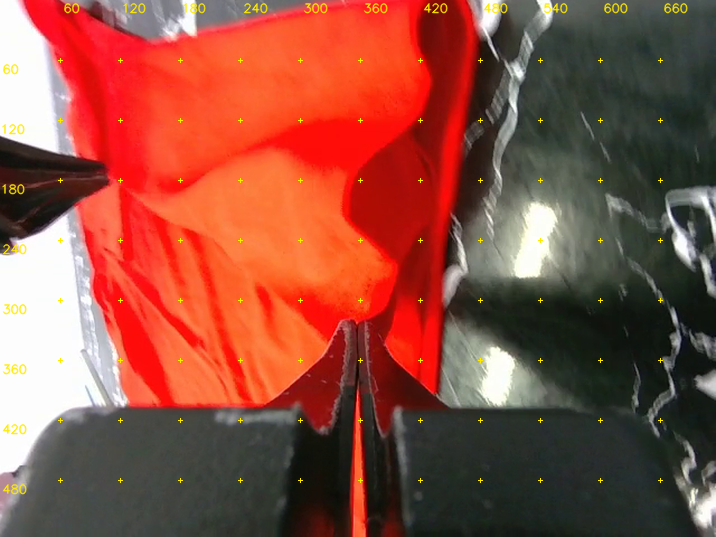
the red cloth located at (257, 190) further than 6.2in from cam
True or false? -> True
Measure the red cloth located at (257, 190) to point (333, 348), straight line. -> 4.7in
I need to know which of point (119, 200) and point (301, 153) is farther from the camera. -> Point (119, 200)
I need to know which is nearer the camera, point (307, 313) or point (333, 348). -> Point (333, 348)
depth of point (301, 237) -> 7.7in
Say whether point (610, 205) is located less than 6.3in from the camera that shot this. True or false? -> True
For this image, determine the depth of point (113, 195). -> 17.7in
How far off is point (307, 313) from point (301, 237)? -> 1.5in
